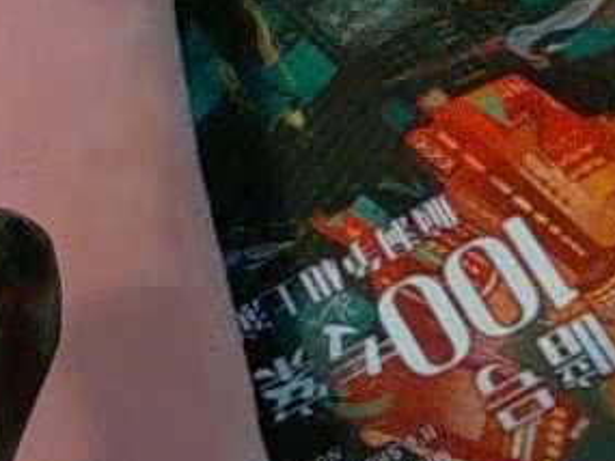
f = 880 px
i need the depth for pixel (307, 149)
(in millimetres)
About 227 millimetres.

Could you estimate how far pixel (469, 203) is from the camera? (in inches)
About 8.4 inches.

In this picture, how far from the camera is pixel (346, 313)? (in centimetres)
About 21.4 centimetres.

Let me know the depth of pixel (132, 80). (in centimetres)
About 15.5 centimetres.

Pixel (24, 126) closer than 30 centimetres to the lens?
Yes.

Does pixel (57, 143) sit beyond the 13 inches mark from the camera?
No.

